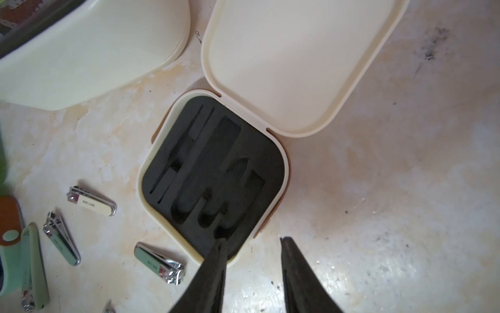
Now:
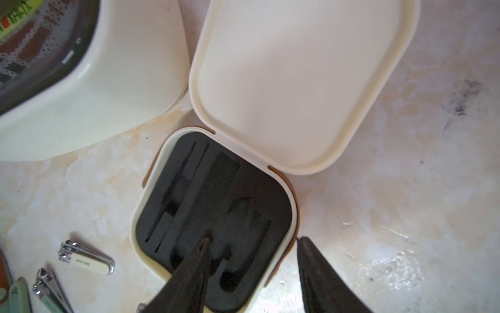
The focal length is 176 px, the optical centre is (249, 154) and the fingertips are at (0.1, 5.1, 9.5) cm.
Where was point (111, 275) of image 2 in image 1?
[113, 217]
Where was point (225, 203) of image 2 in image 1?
[225, 163]
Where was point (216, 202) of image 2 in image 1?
[217, 162]
